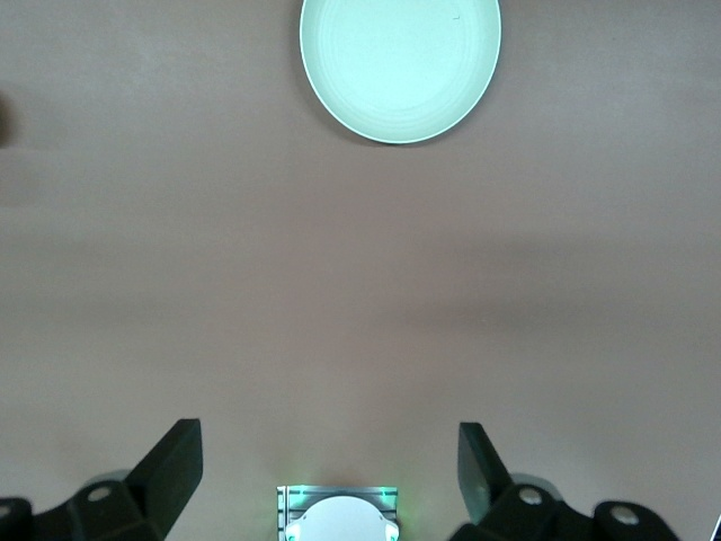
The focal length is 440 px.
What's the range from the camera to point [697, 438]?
69.7 cm.

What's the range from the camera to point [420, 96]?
52.4 cm.

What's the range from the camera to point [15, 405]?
63.3 cm.

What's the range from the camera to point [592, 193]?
57.1 cm.

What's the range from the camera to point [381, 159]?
54.8 cm.

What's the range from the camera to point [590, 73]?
52.6 cm.

